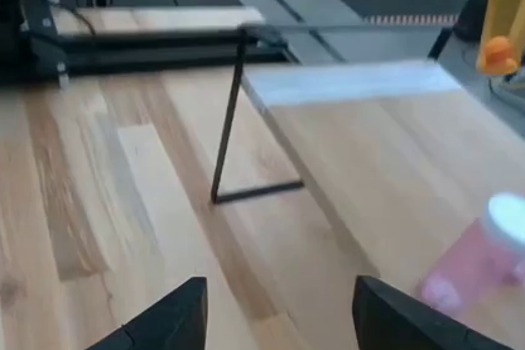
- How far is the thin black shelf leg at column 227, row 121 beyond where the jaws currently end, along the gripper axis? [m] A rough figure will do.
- 0.26 m or so.
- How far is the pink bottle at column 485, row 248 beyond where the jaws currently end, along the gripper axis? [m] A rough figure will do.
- 0.05 m or so.
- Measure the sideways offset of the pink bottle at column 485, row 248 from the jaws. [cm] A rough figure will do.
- My estimate is 9 cm right.
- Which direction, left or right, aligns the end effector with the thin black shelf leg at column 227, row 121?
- For the thin black shelf leg at column 227, row 121, it's left.
